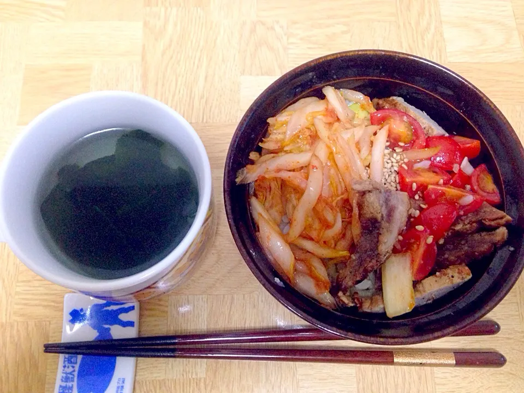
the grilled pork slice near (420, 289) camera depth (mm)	235
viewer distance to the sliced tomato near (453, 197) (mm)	241
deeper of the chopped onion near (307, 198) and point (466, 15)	point (466, 15)
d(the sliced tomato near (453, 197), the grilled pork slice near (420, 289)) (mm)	44
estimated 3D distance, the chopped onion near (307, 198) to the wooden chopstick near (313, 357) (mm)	76
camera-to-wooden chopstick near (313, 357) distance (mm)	252
